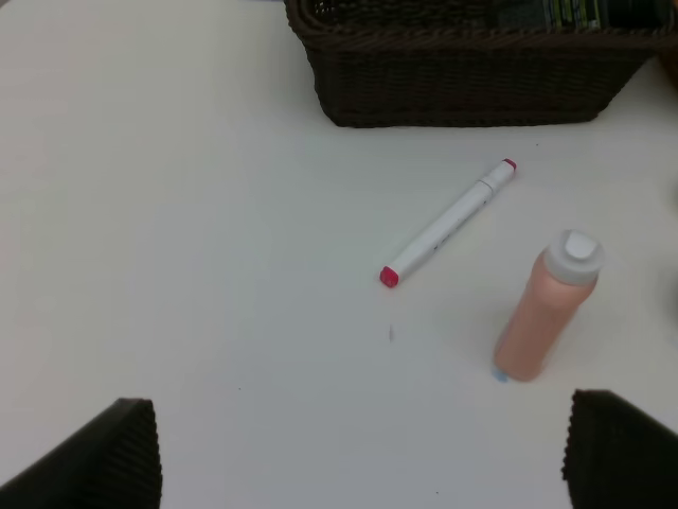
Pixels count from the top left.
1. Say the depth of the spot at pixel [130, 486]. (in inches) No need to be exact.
About 4 in.
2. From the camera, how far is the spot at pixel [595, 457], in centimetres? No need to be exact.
It's 11 cm away.
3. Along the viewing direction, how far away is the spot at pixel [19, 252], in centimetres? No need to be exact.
43 cm.
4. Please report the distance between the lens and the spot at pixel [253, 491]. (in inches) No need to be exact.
That's 15 in.
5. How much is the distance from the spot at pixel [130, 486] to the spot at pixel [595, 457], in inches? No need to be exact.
Somewhere around 3 in.
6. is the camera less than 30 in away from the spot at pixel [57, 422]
yes
